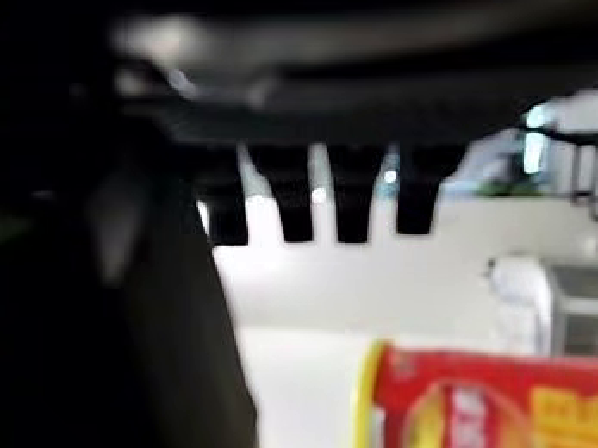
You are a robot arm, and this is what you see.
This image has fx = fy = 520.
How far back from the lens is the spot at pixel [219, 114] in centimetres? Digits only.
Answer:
7.1
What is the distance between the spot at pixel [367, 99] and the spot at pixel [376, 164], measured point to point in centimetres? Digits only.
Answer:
6.1
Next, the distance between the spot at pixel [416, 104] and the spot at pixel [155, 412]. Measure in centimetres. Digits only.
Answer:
5.1
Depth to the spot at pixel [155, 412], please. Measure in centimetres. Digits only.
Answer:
6.6
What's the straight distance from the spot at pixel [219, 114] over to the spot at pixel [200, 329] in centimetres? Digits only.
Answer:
3.1
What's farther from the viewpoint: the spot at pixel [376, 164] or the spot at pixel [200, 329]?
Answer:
spot at pixel [376, 164]
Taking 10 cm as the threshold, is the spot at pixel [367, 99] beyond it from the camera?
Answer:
No.
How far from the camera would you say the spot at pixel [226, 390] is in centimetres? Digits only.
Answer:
8.2
